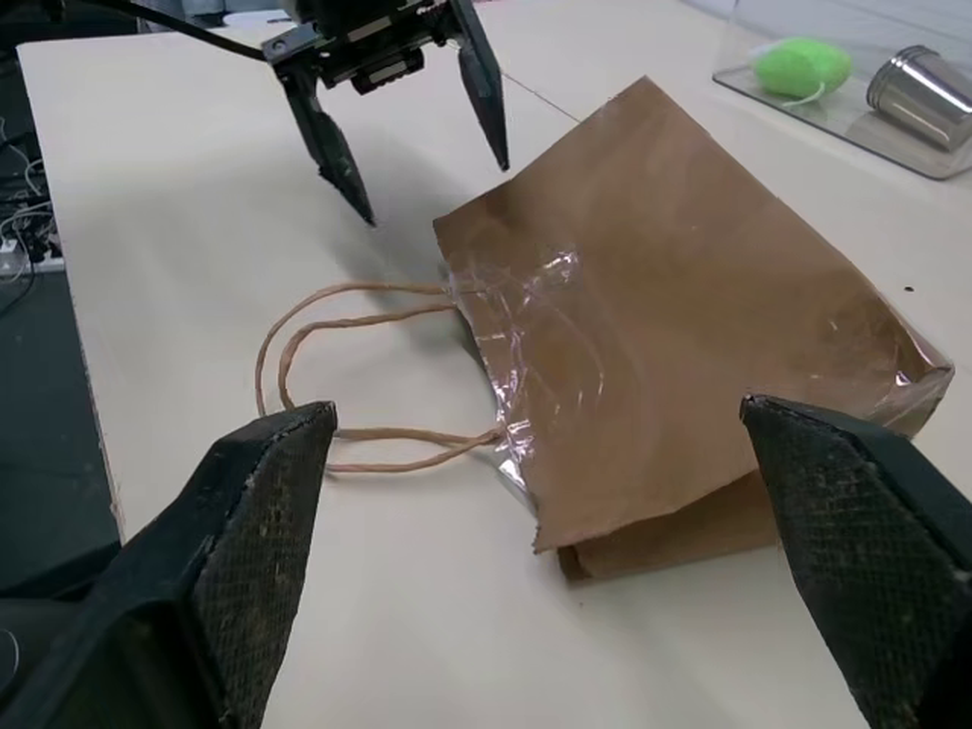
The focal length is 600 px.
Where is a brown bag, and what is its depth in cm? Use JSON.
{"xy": [640, 287], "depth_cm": 23.9}
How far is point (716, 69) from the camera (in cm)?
56.8
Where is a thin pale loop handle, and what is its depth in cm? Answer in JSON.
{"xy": [460, 444], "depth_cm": 24.0}
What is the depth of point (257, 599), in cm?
6.9
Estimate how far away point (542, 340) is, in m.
0.248
